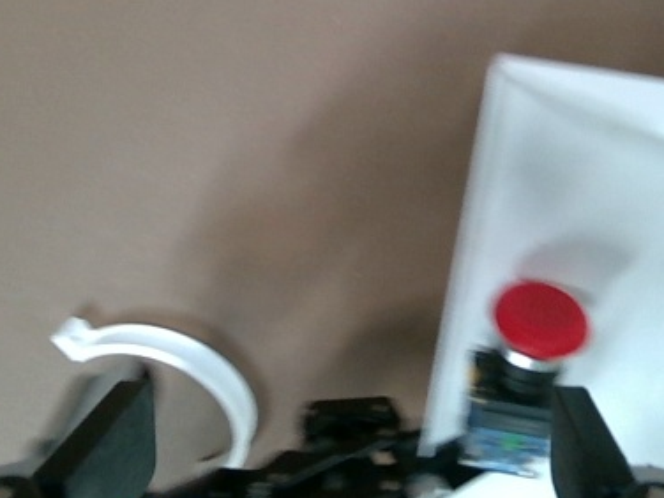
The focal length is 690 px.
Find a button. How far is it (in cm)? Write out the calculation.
Location: (537, 338)
Opposite edges: (496, 298), (584, 343)
Apparent span = √((584 - 496)² + (343 - 298)²) = 99 px
Real span ≈ 3.7 cm
Depth = focal length × real span / apparent span = 690 × 3.7 / 99 = 25.8 cm
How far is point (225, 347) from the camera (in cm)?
51.7
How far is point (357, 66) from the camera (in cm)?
40.6
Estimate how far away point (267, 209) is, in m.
0.46
